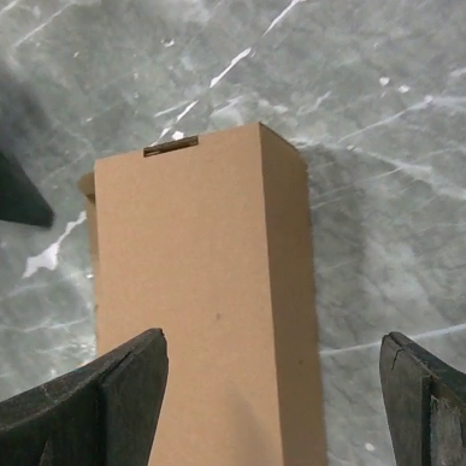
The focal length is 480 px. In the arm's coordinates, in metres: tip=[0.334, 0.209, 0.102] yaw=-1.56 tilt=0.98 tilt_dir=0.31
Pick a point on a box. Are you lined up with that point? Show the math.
Box: at (199, 219)
Spot straight below the gripper: (360, 322)
Gap right in the picture ≈ -0.059 m
Gap up in the picture ≈ 0.046 m
Picture right, in the arm's axes = (cos(yaw), sin(yaw)) = (cos(-1.56), sin(-1.56)) = (0.011, -1.000)
Picture up, in the arm's axes = (-sin(yaw), cos(yaw)) = (1.000, 0.011)
Move = gap right · picture right + gap up · picture up = -0.059 · (0.011, -1.000) + 0.046 · (1.000, 0.011) = (0.045, 0.060) m
New position = tip + move = (0.334, 0.209) + (0.045, 0.060) = (0.379, 0.269) m
Distance to move = √(0.045² + 0.060²) = 0.075 m
Lined up (within 0.02 m)? 0.075 ≥ 0.02, so no
